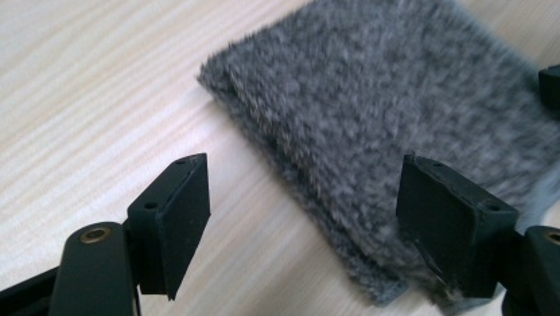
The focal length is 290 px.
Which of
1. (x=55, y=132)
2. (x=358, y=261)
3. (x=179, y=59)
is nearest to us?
(x=358, y=261)

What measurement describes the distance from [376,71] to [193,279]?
130 mm

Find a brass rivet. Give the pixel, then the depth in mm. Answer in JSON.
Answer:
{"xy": [96, 234], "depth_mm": 65}

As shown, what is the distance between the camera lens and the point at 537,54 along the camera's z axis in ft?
0.61

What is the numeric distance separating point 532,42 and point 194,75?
0.714ft

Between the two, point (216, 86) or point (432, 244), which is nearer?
point (432, 244)

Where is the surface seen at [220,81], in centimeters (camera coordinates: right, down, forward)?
(-2.9, -3.8, 14.3)

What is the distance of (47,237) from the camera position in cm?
12.3

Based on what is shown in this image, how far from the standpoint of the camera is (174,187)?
3.01 inches

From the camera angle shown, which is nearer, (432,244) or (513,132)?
(432,244)

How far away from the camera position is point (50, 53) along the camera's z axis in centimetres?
16.2

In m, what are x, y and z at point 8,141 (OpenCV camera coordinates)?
(-0.132, -0.008, 0.139)

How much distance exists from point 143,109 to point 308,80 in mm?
87

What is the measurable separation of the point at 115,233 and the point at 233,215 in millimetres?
71

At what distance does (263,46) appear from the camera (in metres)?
0.15

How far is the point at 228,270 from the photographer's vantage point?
12.3 centimetres

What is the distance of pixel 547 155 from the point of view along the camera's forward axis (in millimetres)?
134

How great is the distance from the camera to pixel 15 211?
4.98 inches
